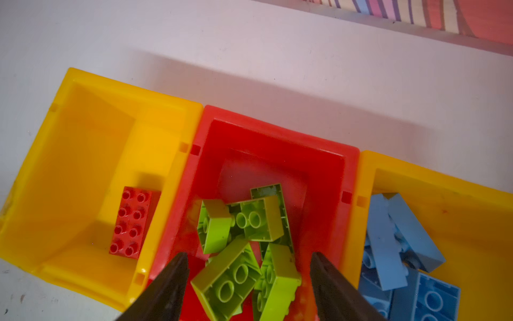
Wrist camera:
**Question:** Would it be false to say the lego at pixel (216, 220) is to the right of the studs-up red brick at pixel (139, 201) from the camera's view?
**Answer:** no

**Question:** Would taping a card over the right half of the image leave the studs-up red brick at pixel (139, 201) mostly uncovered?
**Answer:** yes

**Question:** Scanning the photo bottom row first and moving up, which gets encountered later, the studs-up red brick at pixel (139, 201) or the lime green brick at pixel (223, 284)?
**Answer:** the studs-up red brick

